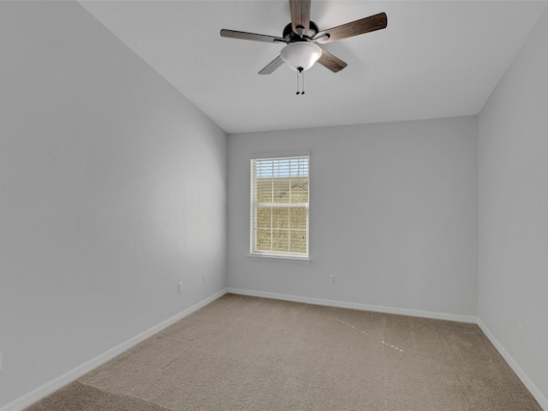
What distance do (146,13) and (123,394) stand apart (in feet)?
9.44

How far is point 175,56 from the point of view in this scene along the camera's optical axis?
2.89m

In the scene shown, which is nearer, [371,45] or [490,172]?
[371,45]

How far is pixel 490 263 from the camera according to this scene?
316cm

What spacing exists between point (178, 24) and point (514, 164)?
9.81ft

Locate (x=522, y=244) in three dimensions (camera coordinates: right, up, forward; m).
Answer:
(1.91, -0.30, 2.40)

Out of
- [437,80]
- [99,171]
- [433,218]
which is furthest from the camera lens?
[433,218]

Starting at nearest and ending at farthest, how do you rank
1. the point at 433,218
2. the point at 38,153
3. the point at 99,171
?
the point at 38,153, the point at 99,171, the point at 433,218

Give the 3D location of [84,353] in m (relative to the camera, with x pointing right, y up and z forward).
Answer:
(-1.51, -1.17, 2.36)

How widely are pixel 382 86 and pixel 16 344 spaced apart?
3.71 m

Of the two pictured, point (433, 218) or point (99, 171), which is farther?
point (433, 218)

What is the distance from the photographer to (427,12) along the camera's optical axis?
2.20 m

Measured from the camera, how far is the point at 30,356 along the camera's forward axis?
196cm

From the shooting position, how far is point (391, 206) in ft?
12.8

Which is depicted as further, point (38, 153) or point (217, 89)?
point (217, 89)

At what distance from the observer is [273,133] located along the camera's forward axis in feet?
14.6

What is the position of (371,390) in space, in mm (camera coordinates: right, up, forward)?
(707, -1339, 2222)

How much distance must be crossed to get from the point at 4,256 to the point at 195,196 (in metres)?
2.16

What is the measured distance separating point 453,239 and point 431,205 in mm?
463

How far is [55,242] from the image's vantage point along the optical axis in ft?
7.03

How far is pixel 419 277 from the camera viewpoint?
3793mm

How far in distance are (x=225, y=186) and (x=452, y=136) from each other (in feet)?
10.0

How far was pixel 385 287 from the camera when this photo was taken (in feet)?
12.9
